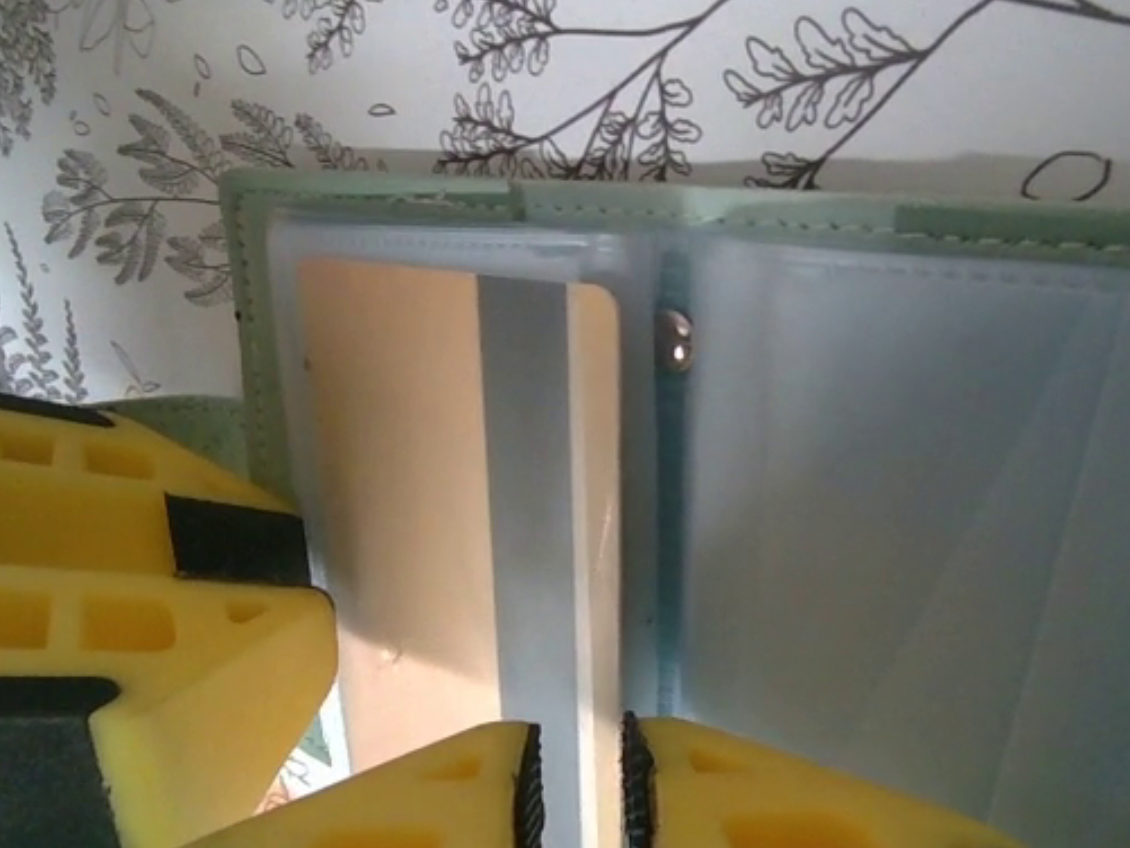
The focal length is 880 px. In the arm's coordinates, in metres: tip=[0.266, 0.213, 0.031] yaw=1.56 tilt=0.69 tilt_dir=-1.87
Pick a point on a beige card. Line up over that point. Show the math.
Beige card: at (411, 495)
Spot straight below the gripper: (615, 733)
Offset right in the image ≈ -0.031 m
Offset up in the image ≈ 0.022 m
Image right, in the arm's axes = (cos(yaw), sin(yaw)) = (cos(1.56), sin(1.56)) = (0.011, 1.000)
Image up, in the arm's axes = (-sin(yaw), cos(yaw)) = (-1.000, 0.011)
Move = offset right × image right + offset up × image up = -0.031 × (0.011, 1.000) + 0.022 × (-1.000, 0.011) = (-0.022, -0.031) m
Goal = tip + move = (0.266, 0.213) + (-0.022, -0.031) = (0.244, 0.182) m
Length of the move = √((-0.022)² + (-0.031)²) = 0.038 m
Lined up already (within 0.02 m)? 0.038 ≥ 0.02, so no
